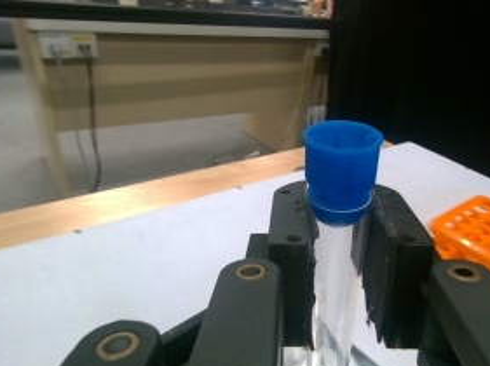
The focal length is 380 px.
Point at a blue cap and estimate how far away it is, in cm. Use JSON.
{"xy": [332, 180], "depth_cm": 9.0}
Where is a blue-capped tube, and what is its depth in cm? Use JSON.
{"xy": [353, 152], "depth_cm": 8.6}
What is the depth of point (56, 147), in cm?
145.8
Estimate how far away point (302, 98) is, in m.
1.964
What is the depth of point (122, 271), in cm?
35.4
